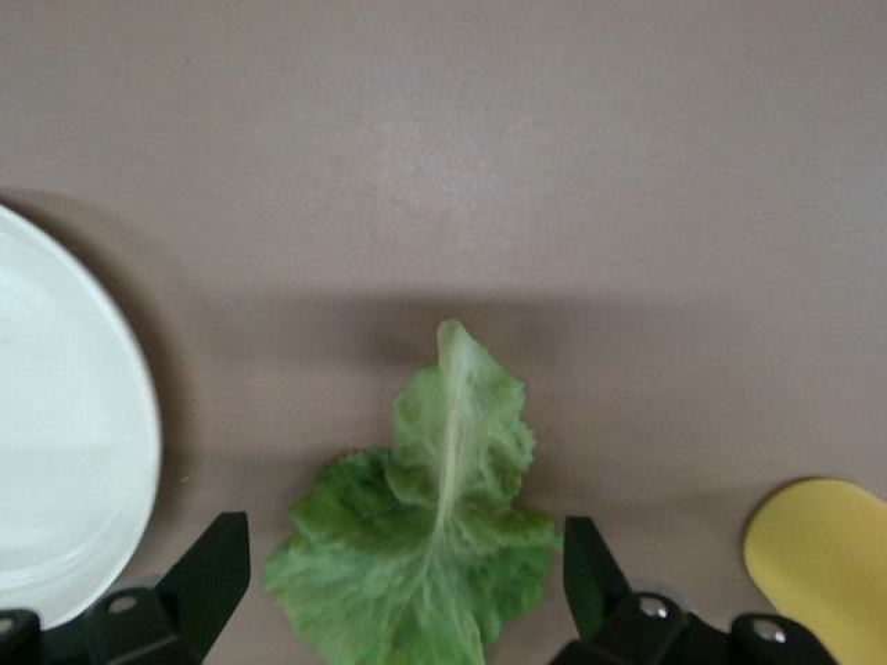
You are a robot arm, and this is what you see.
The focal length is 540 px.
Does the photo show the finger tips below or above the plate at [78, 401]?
below
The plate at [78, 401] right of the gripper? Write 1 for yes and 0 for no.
0
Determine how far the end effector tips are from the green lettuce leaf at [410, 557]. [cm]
6.9 centimeters
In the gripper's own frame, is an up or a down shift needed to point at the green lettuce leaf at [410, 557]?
down
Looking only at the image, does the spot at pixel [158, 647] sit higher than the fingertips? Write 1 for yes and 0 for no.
0
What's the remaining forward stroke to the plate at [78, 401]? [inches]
2.7 inches
